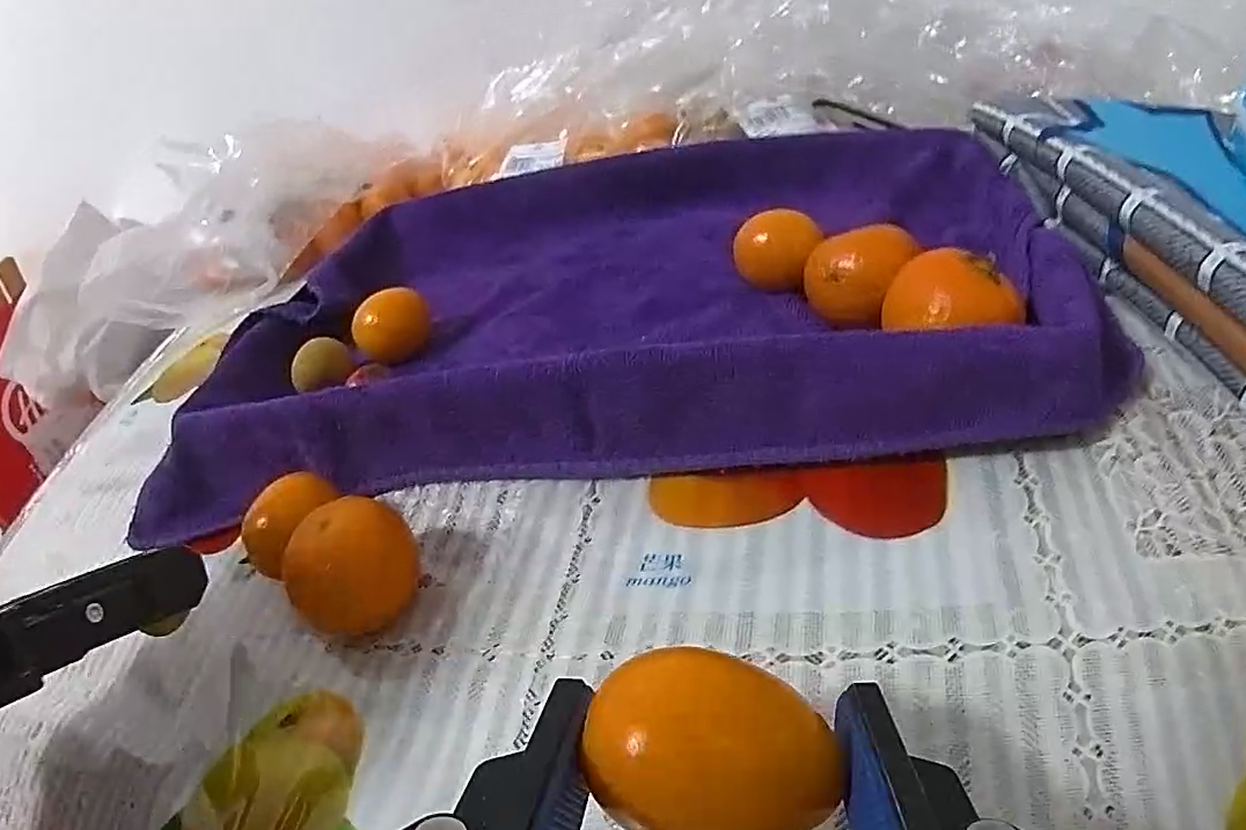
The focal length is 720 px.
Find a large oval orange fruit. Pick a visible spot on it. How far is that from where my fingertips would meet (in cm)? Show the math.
Where the fingertips would meet: at (723, 716), depth ~ 12.9 cm
Large oval orange fruit: at (700, 747), depth ~ 9.6 cm
Forward = object depth - fingertip depth = 9.6 - 12.9 = -3.3 cm
Right of the fingertips ~ -0.4 cm
Down from the fingertips ~ -0.5 cm
Straight-line distance = sqrt(forward**2 + right**2 + down**2) = sqrt((-3.3)**2 + (-0.4)**2 + (-0.5)**2) = 3.4 cm
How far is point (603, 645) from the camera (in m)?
0.166
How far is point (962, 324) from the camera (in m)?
0.180
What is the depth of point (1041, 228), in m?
0.208
